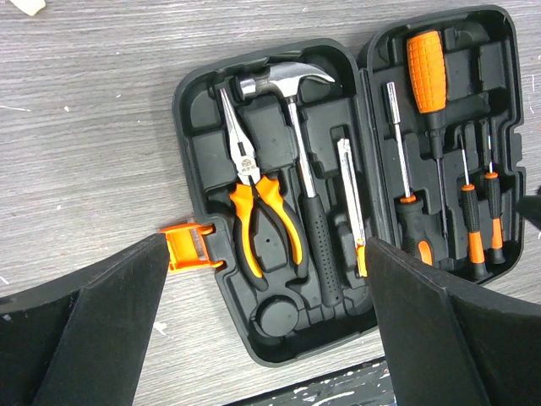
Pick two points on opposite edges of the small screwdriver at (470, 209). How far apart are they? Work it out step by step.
Real size ≈ 14.4 cm
Endpoints: (461, 134), (479, 278)
Size in the image = sqrt((479 - 461)^2 + (278 - 134)^2) = 145 px
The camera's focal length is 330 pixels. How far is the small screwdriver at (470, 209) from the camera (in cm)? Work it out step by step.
Distance = focal length * real size / size in the image = 330 * 14.4 / 145 = 32.8 cm
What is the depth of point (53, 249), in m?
0.252
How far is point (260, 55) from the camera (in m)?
0.233
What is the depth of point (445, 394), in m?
0.083
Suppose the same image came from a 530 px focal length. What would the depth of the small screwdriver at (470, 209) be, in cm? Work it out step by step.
Distance = focal length * real size / size in the image = 530 * 14.4 / 145 = 52.6 cm
